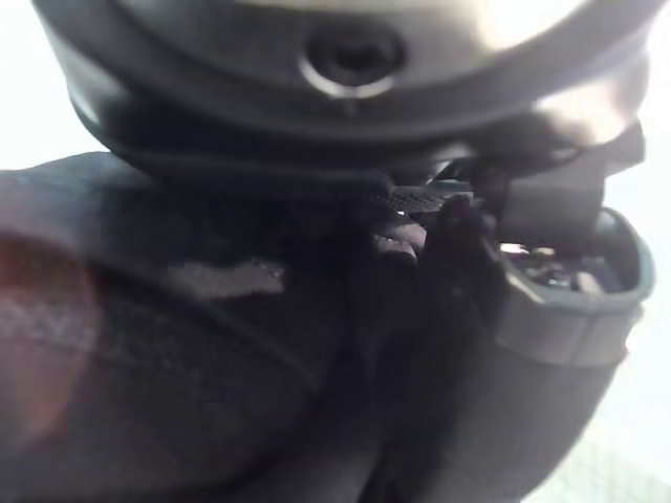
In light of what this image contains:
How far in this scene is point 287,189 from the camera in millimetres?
65

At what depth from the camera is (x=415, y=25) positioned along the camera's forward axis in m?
0.038

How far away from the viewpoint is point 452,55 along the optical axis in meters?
0.040

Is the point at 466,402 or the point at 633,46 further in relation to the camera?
the point at 466,402

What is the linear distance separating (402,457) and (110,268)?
7.5cm

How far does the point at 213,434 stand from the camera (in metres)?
0.061

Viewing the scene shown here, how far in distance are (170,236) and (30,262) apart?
24 millimetres

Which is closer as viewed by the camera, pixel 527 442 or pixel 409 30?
pixel 409 30

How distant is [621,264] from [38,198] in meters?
0.117

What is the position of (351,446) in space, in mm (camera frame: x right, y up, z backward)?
(1, -43, -75)

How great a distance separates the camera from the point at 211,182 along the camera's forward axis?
65 millimetres

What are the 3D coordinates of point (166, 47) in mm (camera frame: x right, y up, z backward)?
(-24, 29, -40)

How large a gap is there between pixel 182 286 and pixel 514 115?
6.7 centimetres

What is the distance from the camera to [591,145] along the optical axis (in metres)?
0.051

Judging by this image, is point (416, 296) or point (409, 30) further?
point (416, 296)

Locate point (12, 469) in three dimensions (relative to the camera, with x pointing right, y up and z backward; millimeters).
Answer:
(-55, -33, -49)

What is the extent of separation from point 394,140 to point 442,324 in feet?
0.120

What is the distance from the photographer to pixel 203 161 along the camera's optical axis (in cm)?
5.8

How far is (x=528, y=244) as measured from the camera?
0.198ft

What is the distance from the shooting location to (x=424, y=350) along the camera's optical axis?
0.067m
